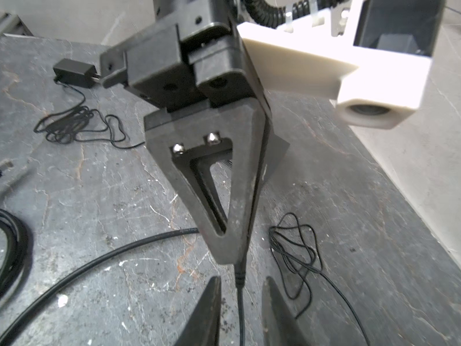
**Question:** Along the approach direction, how far must the gripper still advance to reach the white mount located at (307, 69) (centimeters)?
**Answer:** Around 3.8 cm.

**Question:** Gripper aimed at the white mount located at (307, 69), within 5 cm? Return a boolean.
**Answer:** False

